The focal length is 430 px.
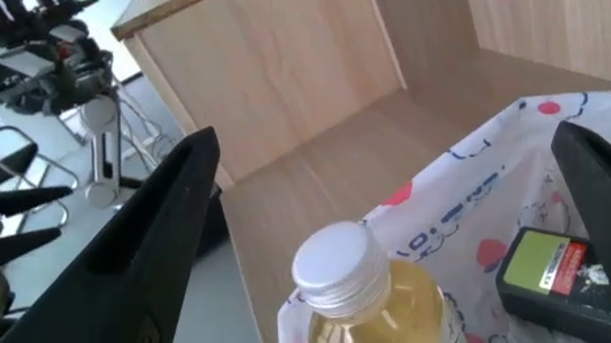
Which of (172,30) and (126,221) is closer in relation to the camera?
(126,221)

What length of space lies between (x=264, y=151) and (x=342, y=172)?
15.3 centimetres

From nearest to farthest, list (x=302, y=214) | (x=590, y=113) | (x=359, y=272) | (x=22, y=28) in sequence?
(x=359, y=272)
(x=590, y=113)
(x=302, y=214)
(x=22, y=28)

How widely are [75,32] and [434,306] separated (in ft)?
6.19

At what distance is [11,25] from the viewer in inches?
47.15

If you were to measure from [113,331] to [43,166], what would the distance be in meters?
3.35

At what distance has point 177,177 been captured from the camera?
103 millimetres

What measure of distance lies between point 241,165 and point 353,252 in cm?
47.7

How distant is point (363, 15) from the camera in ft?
2.00

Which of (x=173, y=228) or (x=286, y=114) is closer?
(x=173, y=228)

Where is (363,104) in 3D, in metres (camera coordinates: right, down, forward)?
(0.092, -0.106, 0.666)

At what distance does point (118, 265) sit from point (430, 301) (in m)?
0.16

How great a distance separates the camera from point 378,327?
0.20 metres

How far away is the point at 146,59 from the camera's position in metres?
0.56

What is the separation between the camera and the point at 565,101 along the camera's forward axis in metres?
0.31

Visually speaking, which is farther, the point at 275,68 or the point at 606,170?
the point at 275,68

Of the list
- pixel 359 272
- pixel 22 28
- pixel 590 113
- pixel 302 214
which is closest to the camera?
pixel 359 272

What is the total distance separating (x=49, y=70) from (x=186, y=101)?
866 millimetres

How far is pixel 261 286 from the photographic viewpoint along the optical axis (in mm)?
451

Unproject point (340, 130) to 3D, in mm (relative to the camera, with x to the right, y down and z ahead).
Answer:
(54, -63, 649)

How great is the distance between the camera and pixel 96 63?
1.65 m

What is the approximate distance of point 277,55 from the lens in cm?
61.8

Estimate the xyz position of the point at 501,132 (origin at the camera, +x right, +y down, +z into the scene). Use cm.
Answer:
(15.5, -3.1, 32.4)
